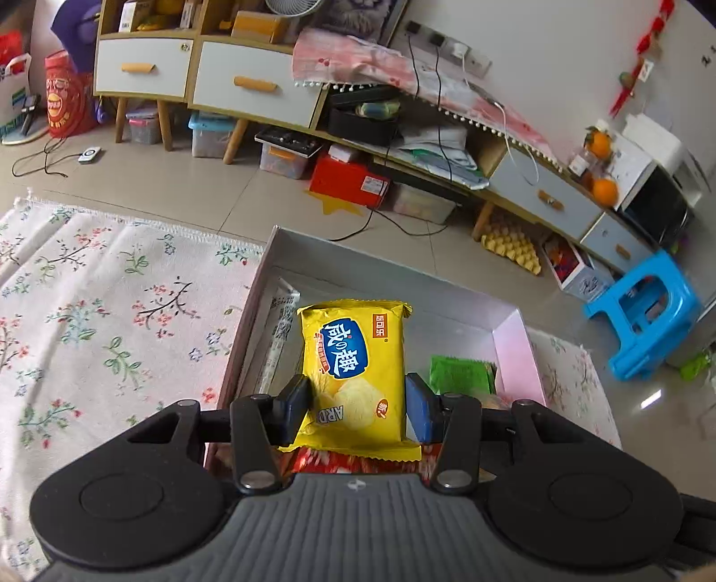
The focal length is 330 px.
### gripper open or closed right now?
The gripper is closed on a yellow packet.

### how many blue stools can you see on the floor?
one blue stool

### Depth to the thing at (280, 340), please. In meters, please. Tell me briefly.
Roughly 0.201 m.

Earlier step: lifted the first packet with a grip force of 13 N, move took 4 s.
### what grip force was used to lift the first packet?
The grip force was 13 N.

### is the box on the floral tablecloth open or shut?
The box is open at the top.

